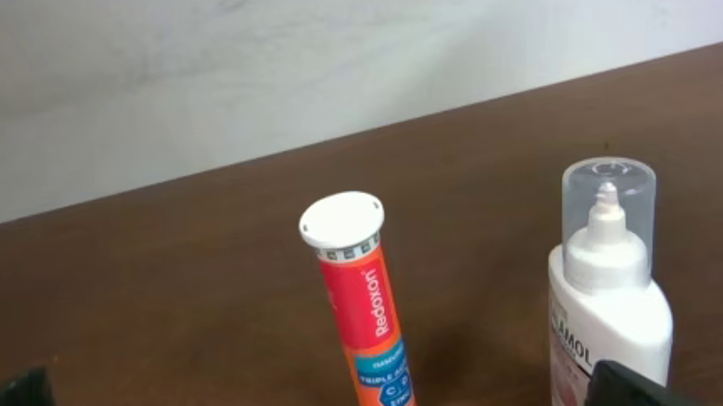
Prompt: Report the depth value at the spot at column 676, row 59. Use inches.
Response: Roughly 24.5 inches

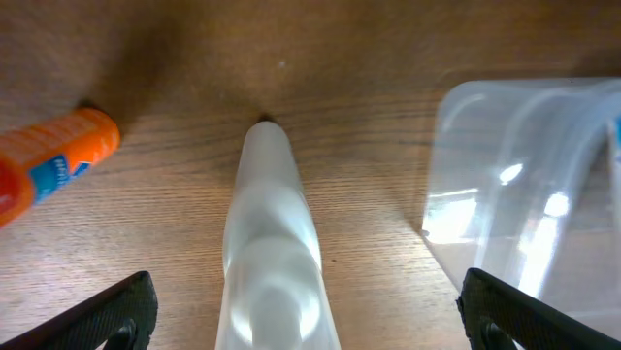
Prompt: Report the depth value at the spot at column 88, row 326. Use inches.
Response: Roughly 2.7 inches

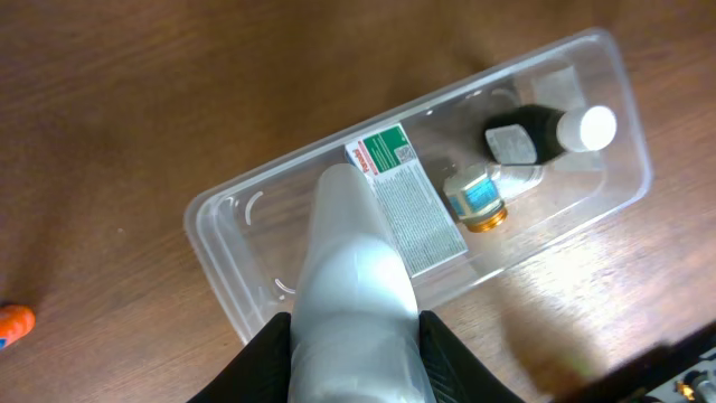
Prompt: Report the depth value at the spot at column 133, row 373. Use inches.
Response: Roughly 12.4 inches

